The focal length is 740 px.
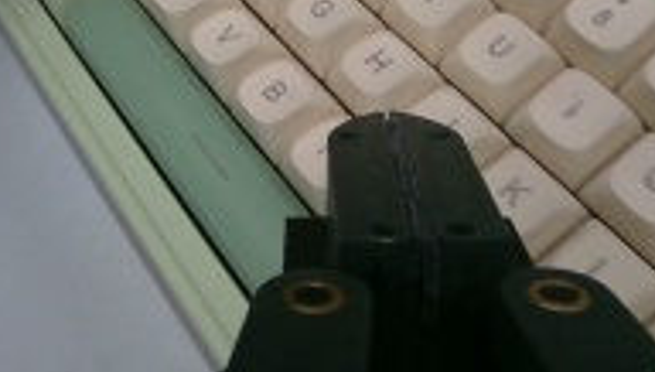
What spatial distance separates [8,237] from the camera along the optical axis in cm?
17.8

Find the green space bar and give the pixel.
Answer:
(165,104)

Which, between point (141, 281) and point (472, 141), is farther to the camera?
point (141, 281)

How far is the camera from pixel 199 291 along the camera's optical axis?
13.9 centimetres

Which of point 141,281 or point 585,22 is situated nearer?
point 585,22

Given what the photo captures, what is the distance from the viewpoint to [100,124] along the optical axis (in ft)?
0.523

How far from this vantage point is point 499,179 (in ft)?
0.426

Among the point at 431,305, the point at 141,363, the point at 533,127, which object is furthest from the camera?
the point at 141,363

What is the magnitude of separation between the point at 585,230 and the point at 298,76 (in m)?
0.062

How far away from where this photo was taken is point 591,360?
6.0cm

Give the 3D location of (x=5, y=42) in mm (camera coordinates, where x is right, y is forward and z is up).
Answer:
(-91, 207, 41)

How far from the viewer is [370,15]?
0.504ft

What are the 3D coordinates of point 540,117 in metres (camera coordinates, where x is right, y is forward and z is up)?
(0.038, 0.133, 0.012)

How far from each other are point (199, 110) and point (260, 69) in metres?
0.015

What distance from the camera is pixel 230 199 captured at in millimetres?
140

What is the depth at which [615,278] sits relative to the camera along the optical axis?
0.119m

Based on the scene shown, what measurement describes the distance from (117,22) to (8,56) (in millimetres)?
57

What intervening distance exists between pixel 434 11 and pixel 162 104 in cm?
5.9
